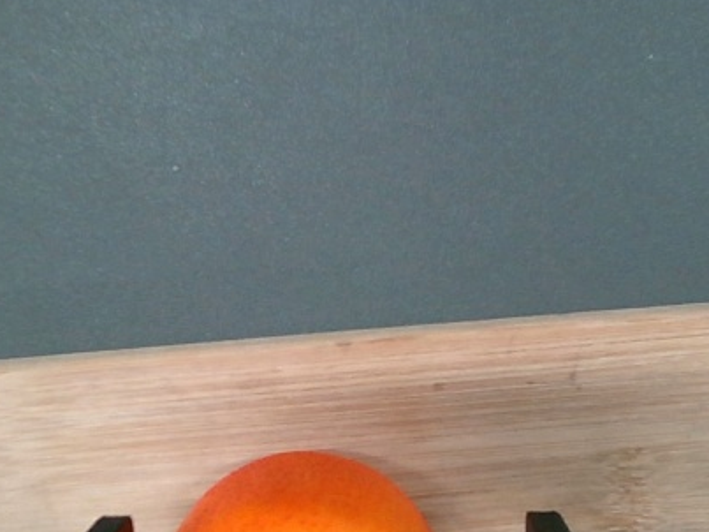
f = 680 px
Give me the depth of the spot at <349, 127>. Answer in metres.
Maybe 0.194 m.
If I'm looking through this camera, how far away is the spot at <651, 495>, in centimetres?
About 18.2 cm.
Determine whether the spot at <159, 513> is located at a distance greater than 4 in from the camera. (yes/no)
Yes
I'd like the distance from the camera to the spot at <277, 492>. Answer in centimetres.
14.7 cm from the camera.
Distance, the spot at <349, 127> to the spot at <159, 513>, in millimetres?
Somewhere around 120 mm.
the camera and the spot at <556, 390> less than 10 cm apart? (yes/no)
No
